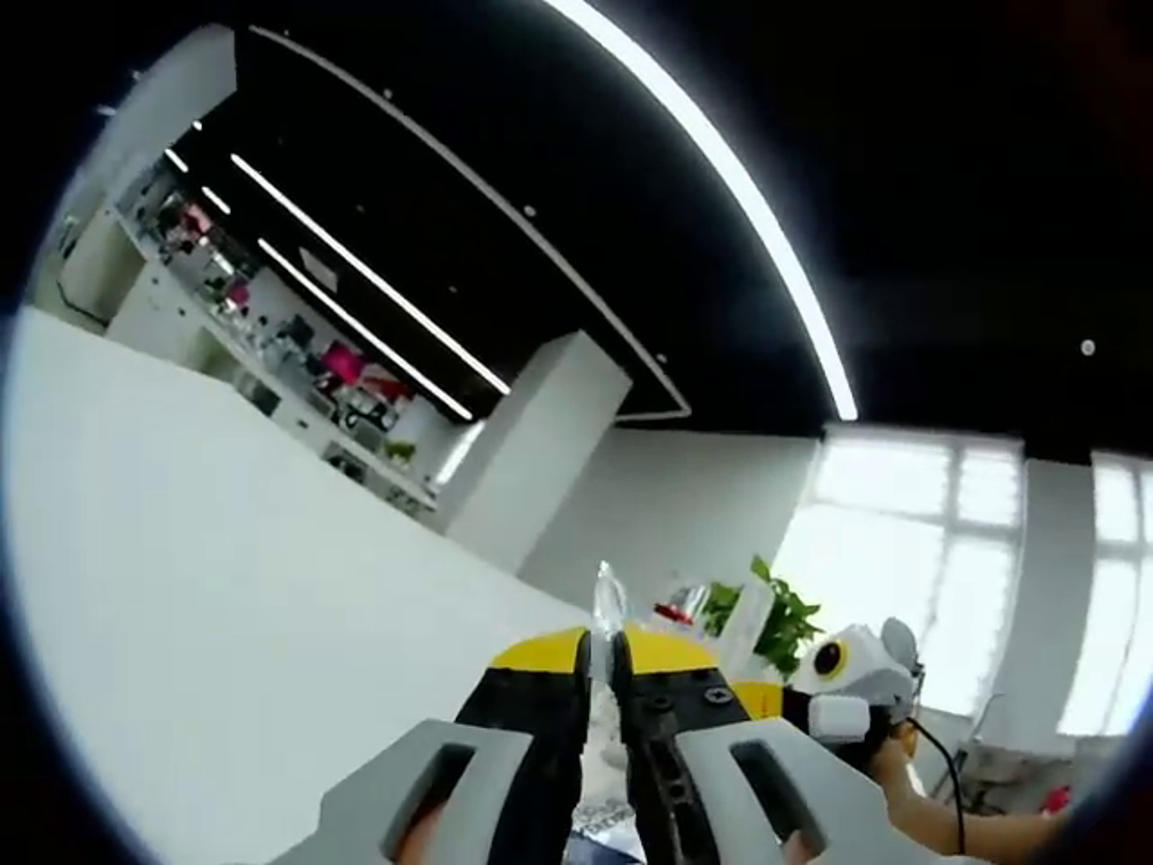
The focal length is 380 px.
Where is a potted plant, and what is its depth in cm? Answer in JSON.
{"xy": [786, 631], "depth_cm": 80.1}
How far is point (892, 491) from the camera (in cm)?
194.5
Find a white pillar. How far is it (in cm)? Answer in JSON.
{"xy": [526, 460], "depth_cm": 290.5}
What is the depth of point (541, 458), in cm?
296.7
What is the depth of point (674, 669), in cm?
8.1
